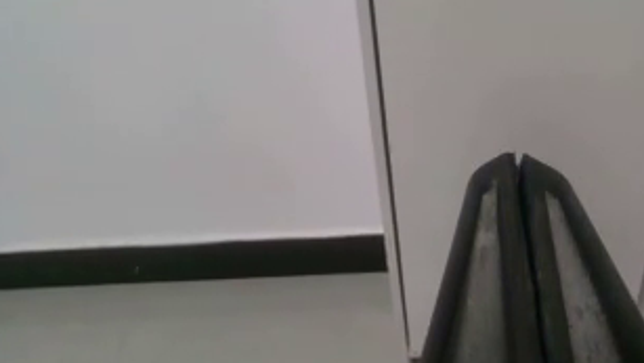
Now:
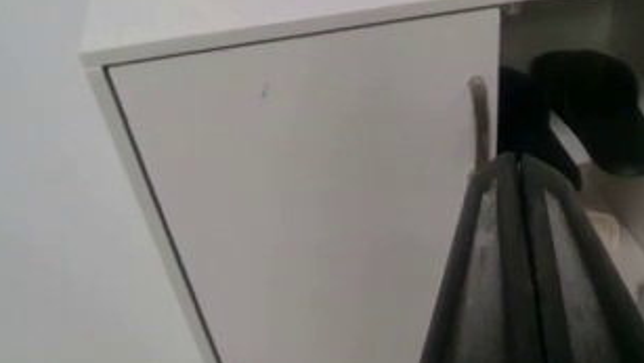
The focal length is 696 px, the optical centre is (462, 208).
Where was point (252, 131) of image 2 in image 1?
out of view
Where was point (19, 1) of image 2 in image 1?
out of view
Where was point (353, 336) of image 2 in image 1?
[532, 87]
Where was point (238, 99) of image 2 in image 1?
out of view
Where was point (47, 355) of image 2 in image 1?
[211, 146]
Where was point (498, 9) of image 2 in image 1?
out of view
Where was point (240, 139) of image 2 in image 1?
out of view
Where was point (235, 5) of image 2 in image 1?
out of view
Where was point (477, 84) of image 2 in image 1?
out of view
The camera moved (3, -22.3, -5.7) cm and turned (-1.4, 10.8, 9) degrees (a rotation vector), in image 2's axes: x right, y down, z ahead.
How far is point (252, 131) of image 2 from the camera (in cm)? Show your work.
Match in image 1: out of view, so can't triangulate
Depth ~ 44.8 cm
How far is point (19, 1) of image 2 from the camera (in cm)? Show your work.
Match in image 1: out of view, so can't triangulate
Depth ~ 62.1 cm
